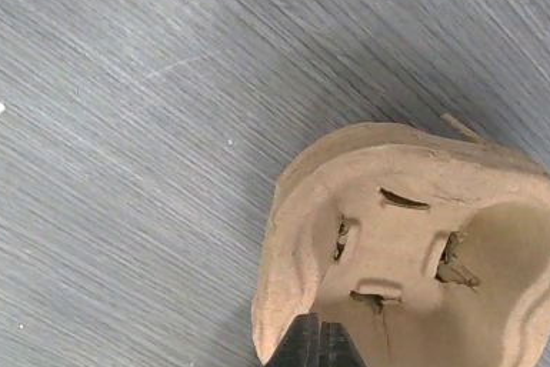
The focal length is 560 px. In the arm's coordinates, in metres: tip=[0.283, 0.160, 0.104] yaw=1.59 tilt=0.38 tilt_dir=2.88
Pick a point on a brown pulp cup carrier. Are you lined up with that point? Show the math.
Brown pulp cup carrier: at (437, 244)
Spot straight below the gripper: (309, 284)
Offset right in the picture ≈ 0.051 m
Offset up in the picture ≈ -0.008 m (measured parallel to the ground, though from here the point appears above the landing spot)
Picture right, in the arm's axes = (cos(yaw), sin(yaw)) = (cos(1.59), sin(1.59)) = (-0.019, 1.000)
Picture up, in the arm's axes = (-sin(yaw), cos(yaw)) = (-1.000, -0.019)
Move = offset right * picture right + offset up * picture up = 0.051 * (-0.019, 1.000) + (-0.008) * (-1.000, -0.019) = (0.007, 0.051) m
Target = tip + move = (0.283, 0.160) + (0.007, 0.051) = (0.290, 0.211) m
Length of the move = sqrt(0.007^2 + 0.051^2) = 0.051 m
Lined up (within 0.02 m)? 0.051 >= 0.02, so no
